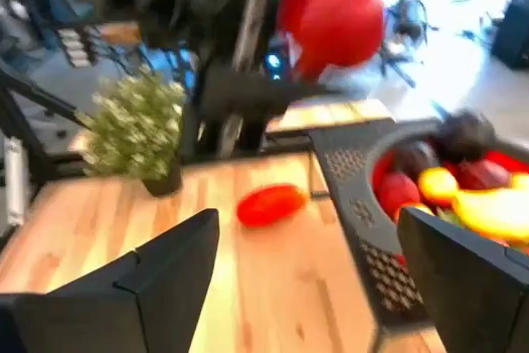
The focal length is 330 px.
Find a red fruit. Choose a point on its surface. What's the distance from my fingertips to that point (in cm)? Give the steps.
Where the fingertips would meet: pixel (316, 225), depth ≈ 10.9 cm
Red fruit: pixel (397, 192), depth ≈ 28.6 cm
Forward = object depth - fingertip depth = 28.6 - 10.9 = 17.7 cm
Right of the fingertips ≈ 8.8 cm
Down from the fingertips ≈ 0.2 cm
Straight-line distance = √(forward² + right² + down²) = √(17.7² + 8.8² + 0.2²) = 19.8 cm
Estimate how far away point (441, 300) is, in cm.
8.4
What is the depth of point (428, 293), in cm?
8.9
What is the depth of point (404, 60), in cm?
308.8
